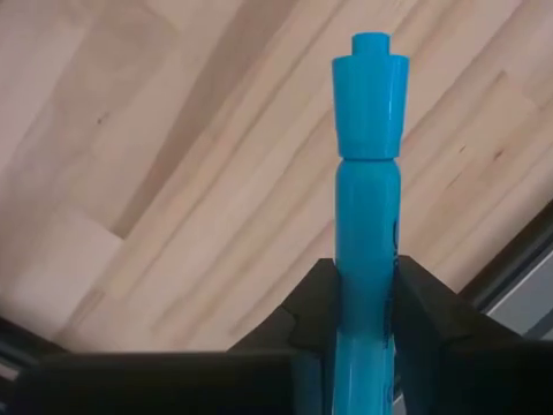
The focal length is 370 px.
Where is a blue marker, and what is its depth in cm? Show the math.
Location: (369, 73)
Edges: (336, 224), (398, 224)
Size in the image = 398 - 336 = 62 px
Actual size ≈ 1.5 cm
Distance from the camera = focal length * actual size / size in the image = 370 * 1.5 / 62 = 9.0 cm
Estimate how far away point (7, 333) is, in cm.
29.4
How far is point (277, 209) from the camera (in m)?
0.292
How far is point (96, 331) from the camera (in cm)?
31.1
